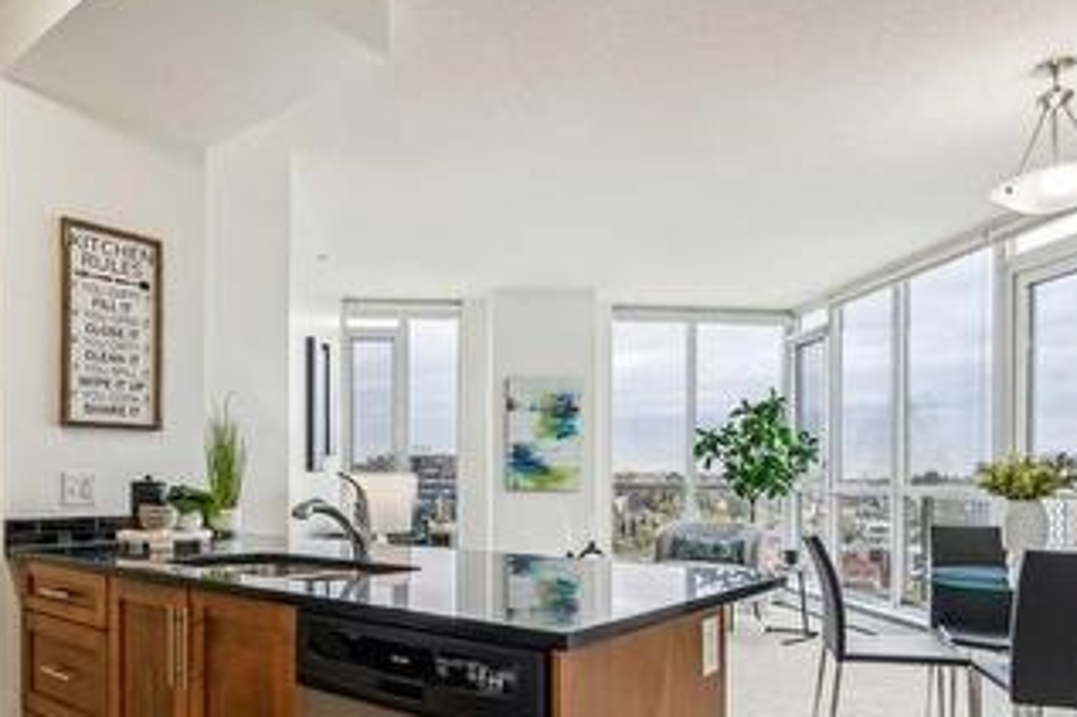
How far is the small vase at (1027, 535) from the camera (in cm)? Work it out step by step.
Opposite edges: (1015, 499), (1015, 571)
Actual size ≈ 24.5 cm
Apparent size = 571 − 499 = 72 px
Focal length ≈ 840 px
Depth = focal length × actual size ÷ apparent size = 840 × 24.5 ÷ 72 = 285.8 cm
